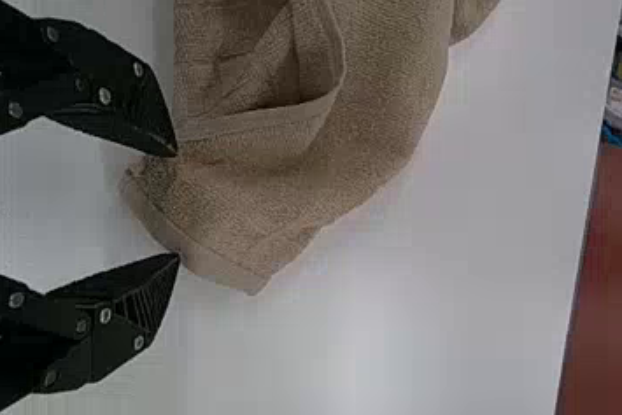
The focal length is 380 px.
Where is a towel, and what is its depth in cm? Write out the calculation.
Position in the image: (311, 70)
Endpoints: (176, 38), (404, 165)
Size in the image = √((404 - 176)² + (165 - 38)²) = 261 px
Physical size ≈ 15.0 cm
Distance from the camera = focal length × physical size / size in the image = 380 × 15.0 / 261 = 21.8 cm
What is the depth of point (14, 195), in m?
0.187
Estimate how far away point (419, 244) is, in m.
0.304
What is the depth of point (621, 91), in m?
1.674
